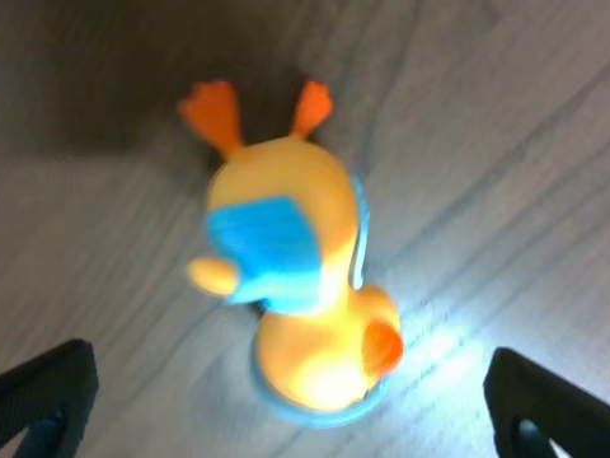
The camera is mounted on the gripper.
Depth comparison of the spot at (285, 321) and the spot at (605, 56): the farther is the spot at (605, 56).
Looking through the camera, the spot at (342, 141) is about 0.165 m away.
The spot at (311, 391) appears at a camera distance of 0.145 m.
